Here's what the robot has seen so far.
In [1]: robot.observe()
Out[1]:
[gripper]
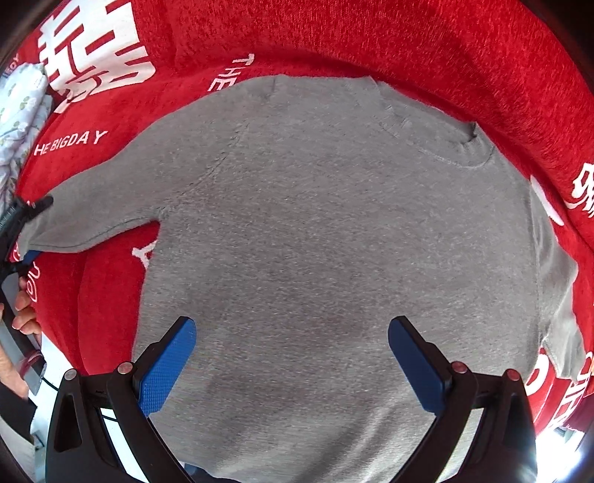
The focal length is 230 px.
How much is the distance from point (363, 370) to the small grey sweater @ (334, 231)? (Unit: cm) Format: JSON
{"answer_cm": 10.1}
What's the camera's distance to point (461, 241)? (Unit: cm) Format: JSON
{"answer_cm": 15.9}
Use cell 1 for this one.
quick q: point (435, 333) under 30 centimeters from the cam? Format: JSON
{"answer": true}
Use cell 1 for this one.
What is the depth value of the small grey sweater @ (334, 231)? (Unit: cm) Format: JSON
{"answer_cm": 16.0}
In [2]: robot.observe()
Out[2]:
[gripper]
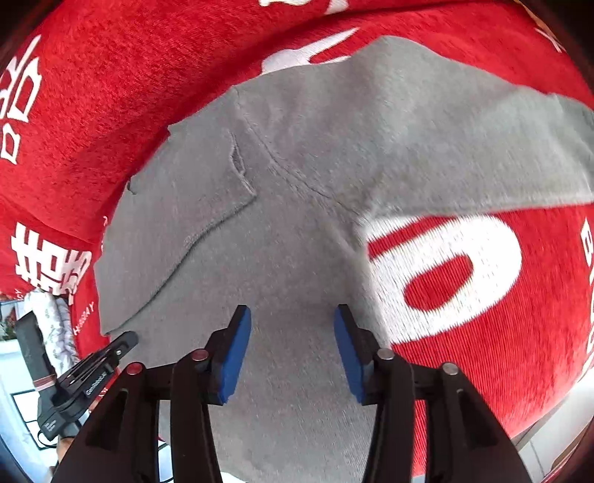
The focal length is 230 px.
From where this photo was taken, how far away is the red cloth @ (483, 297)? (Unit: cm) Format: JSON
{"answer_cm": 9.4}
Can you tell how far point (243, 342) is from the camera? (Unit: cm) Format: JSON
{"answer_cm": 9.9}
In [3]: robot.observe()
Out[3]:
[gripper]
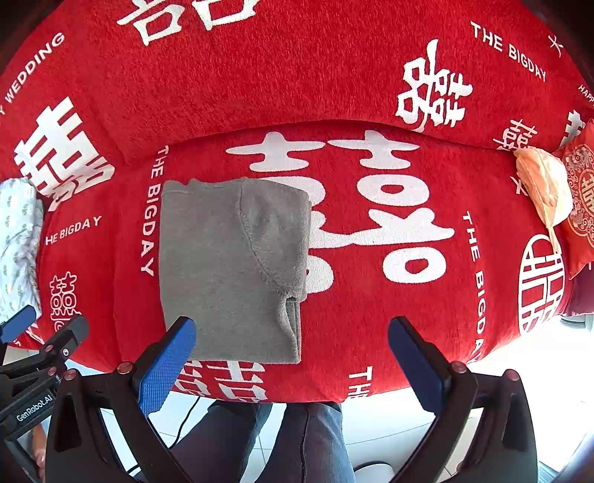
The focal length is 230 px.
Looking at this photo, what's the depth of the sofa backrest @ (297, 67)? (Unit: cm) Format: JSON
{"answer_cm": 27.9}
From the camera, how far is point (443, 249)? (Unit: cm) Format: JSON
{"answer_cm": 35.8}
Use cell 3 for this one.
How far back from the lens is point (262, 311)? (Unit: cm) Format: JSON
{"answer_cm": 30.9}
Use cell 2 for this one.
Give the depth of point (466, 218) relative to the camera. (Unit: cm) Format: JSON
{"answer_cm": 10.0}
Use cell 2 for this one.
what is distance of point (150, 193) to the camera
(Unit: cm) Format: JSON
{"answer_cm": 24.9}
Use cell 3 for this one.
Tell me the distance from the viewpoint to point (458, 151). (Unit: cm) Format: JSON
{"answer_cm": 42.0}
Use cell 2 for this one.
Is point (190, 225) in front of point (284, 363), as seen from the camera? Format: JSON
{"answer": false}
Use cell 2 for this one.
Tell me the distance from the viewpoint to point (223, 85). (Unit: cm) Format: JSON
{"answer_cm": 22.4}
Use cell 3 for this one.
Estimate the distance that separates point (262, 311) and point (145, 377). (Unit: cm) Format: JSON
{"answer_cm": 24.7}
